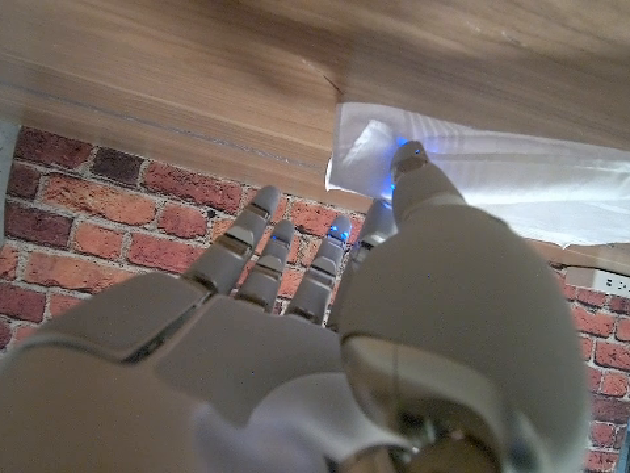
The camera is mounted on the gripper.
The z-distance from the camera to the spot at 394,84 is 17 cm.
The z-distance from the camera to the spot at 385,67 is 16 cm.
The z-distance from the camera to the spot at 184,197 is 61 cm.
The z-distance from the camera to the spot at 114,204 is 59 cm.
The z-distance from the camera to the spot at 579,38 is 12 cm.
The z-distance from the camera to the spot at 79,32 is 20 cm.
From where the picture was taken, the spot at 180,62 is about 21 cm away.
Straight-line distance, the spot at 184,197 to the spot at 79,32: 43 cm.
